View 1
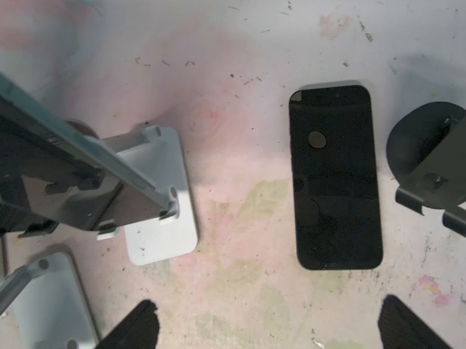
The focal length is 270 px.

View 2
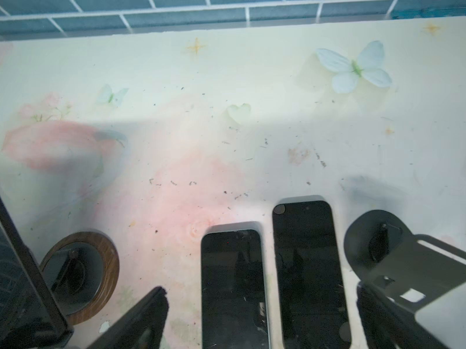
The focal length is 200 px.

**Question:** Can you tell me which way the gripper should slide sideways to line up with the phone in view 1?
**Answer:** Right

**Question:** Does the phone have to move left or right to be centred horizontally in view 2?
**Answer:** Left

